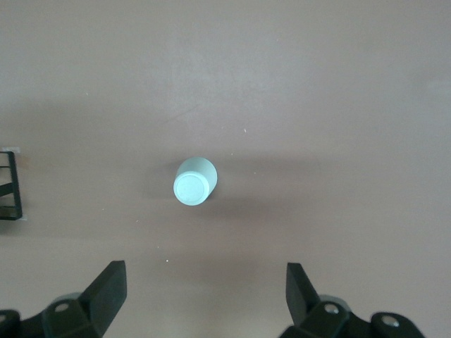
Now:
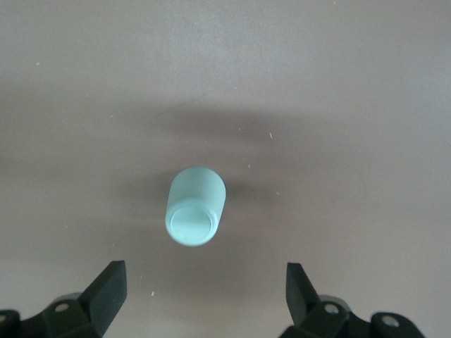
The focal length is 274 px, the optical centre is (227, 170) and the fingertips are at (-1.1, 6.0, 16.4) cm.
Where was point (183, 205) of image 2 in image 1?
[186, 176]
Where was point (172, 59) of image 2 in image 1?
[173, 84]
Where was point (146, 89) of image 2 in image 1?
[156, 103]
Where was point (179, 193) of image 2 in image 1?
[183, 170]
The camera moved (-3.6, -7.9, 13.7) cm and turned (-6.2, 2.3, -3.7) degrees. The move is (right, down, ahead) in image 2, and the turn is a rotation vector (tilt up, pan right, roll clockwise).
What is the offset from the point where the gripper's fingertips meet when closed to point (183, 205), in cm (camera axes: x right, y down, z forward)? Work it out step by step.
Match in image 1: (186, 176)
Lens distortion: small
Without the rotation = (186, 176) rotated by (6.2, -2.3, 3.7) degrees = (175, 143)
Parallax in y = 143 − 205 = -62 px
Pixels from centre = 143 − 170 = -27 px
Depth = (focal length × move down − pixels from centre × move ahead) / parallax = (274 × (-7.9) − (-27) × 13.7) / (-62) = (-2164.6 − (-369.9)) / (-62) = -1794.7 / (-62) = 28.9 cm
Right of the camera = (x − centre x) × depth / focal length = (183 − 227) × 28.9 / 274 = -4.6 cm
Down from the camera = (y − centre y) × depth / focal length = (205 − 170) × 28.9 / 274 = 3.7 cm
Offset = (right, down, depth) − fingertips = (-4.6, 3.7, 28.9) − (-1.1, 6.0, 16.4) = (-3.5, -2.3, 12.5) cm
If I closed now, would that point be between the fingertips? no
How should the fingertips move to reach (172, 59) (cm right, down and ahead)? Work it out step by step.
Match in image 1: (173, 84)
Lens distortion: small
Without the rotation = (173, 84) rotated by (6.2, -2.3, 3.7) degrees = (166, 45)
Parallax in y = 45 − 59 = -14 px
Pixels from centre = 45 − 170 = -125 px
Depth = (focal length × move down − pixels from centre × move ahead) / parallax = (274 × (-7.9) − (-125) × 13.7) / (-14) = (-2164.6 − (-1712.5)) / (-14) = -452.1 / (-14) = 32.3 cm
Right of the camera = (x − centre x) × depth / focal length = (172 − 227) × 32.3 / 274 = -6.5 cm
Down from the camera = (y − centre y) × depth / focal length = (59 − 170) × 32.3 / 274 = -13.1 cm
Offset = (right, down, depth) − fingertips = (-6.5, -13.1, 32.3) − (-1.1, 6.0, 16.4) = (-5.4, -19.1, 15.9) cm
If I closed now, would that point be between the fingertips? no
